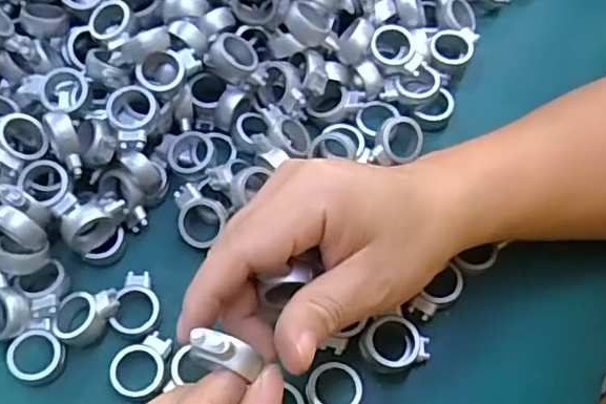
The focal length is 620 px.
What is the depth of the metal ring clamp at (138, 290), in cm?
30.9
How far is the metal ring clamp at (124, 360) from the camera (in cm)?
29.6
